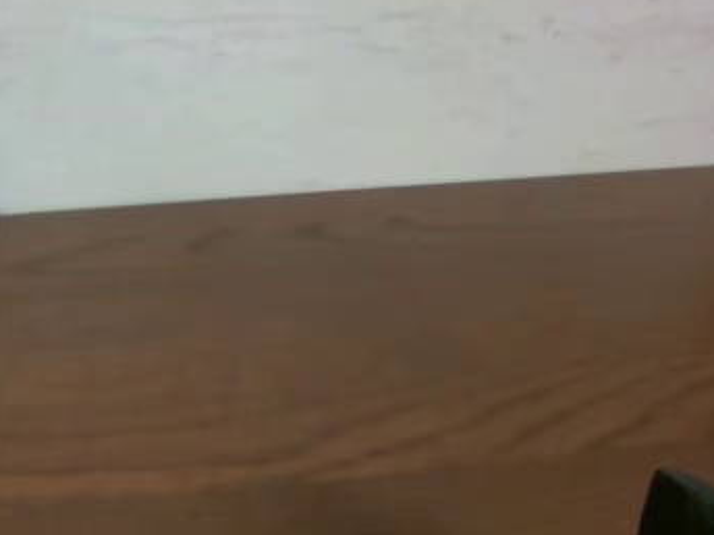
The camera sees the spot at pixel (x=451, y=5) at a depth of 57 centimetres.
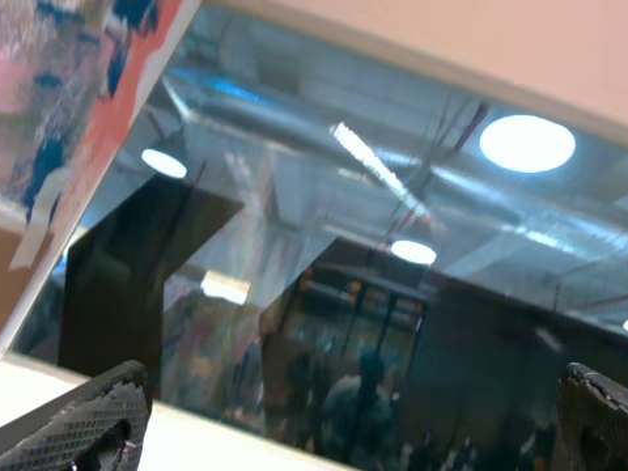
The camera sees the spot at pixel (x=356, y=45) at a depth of 90 centimetres.
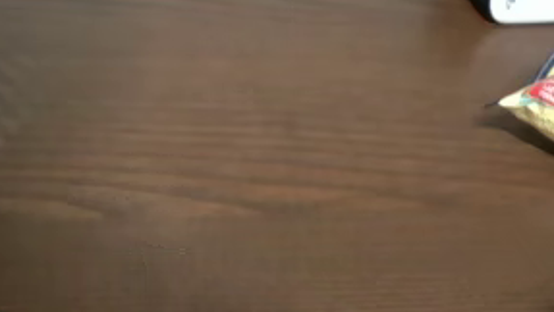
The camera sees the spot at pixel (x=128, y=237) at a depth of 30 centimetres.
